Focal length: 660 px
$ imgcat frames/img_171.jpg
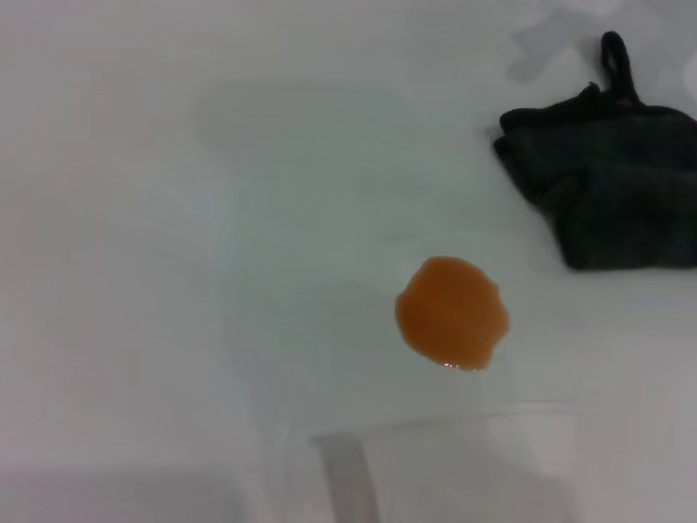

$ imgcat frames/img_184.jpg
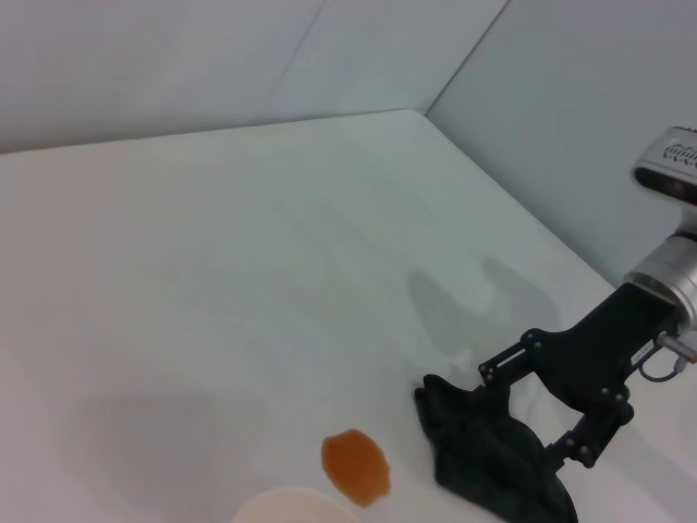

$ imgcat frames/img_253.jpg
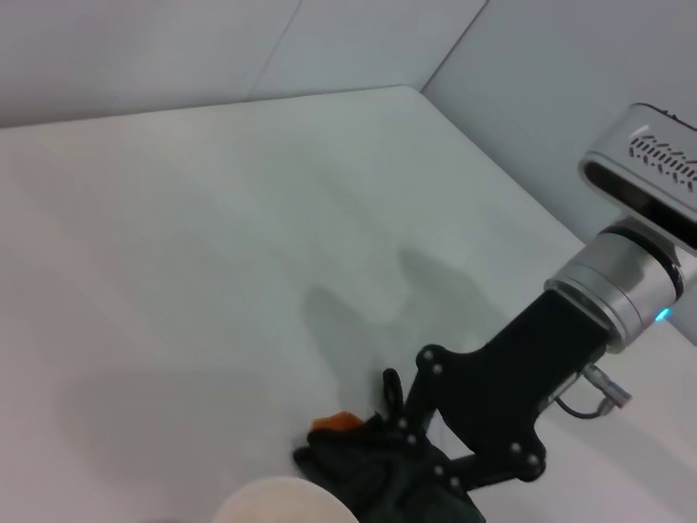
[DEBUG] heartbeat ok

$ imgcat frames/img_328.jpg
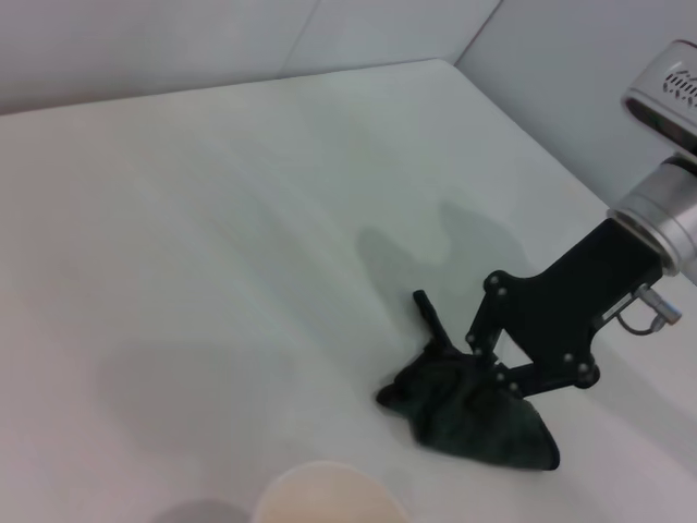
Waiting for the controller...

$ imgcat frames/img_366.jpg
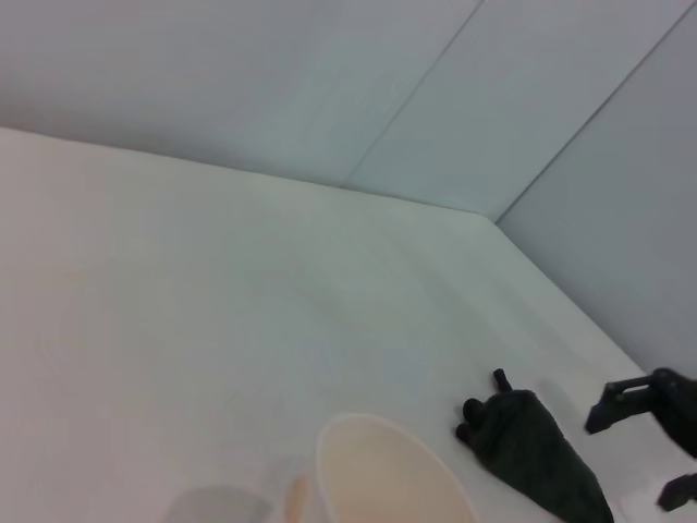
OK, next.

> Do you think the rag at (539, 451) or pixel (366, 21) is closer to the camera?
The rag at (539, 451).
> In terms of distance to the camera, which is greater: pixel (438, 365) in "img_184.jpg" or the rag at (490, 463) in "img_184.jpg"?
Pixel (438, 365) in "img_184.jpg".
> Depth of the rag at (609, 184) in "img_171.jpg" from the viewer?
296 mm.
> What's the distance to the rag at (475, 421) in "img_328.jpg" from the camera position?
418 mm.
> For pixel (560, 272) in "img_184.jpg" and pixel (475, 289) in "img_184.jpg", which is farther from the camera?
Pixel (560, 272) in "img_184.jpg".
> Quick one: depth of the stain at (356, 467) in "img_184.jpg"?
407 mm.
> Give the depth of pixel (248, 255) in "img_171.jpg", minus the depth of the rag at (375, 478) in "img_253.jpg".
-79 mm.
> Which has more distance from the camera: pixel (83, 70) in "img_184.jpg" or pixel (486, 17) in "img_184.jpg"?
Pixel (486, 17) in "img_184.jpg".
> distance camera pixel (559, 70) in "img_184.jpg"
834 mm.
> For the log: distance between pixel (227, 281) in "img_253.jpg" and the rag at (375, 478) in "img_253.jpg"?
164 mm.
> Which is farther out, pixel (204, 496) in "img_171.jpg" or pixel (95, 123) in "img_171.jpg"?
Pixel (95, 123) in "img_171.jpg".
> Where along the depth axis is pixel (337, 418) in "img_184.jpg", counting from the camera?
426 mm.
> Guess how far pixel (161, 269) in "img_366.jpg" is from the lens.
383 mm.
